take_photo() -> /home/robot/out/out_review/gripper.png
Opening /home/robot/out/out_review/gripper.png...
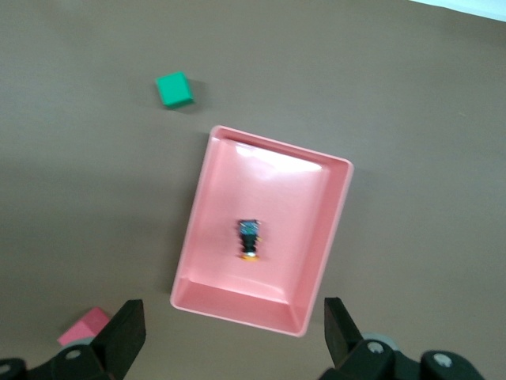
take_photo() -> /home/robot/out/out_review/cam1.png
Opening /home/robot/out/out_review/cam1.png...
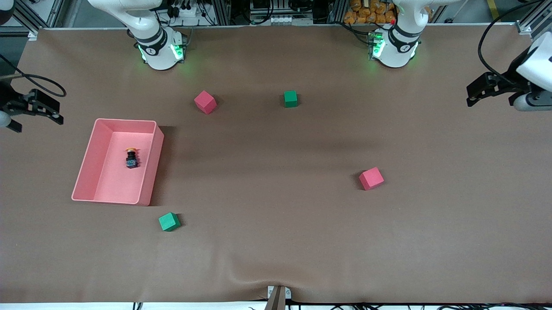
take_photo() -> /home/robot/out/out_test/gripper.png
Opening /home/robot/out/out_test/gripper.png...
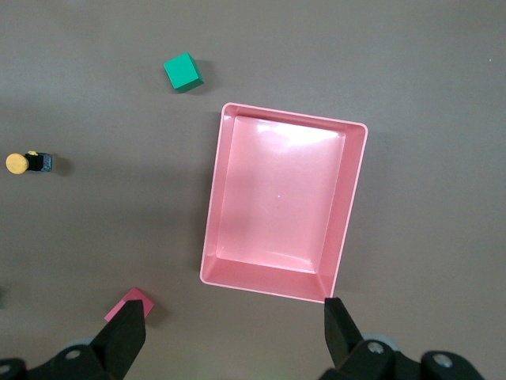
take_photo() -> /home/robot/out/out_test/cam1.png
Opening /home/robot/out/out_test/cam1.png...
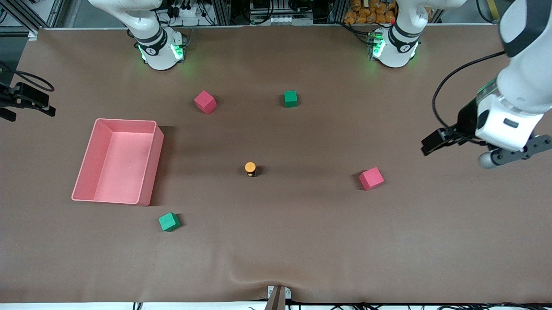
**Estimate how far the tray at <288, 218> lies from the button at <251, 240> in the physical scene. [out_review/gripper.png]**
9.0 cm

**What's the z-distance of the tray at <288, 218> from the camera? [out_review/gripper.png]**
61.8 cm

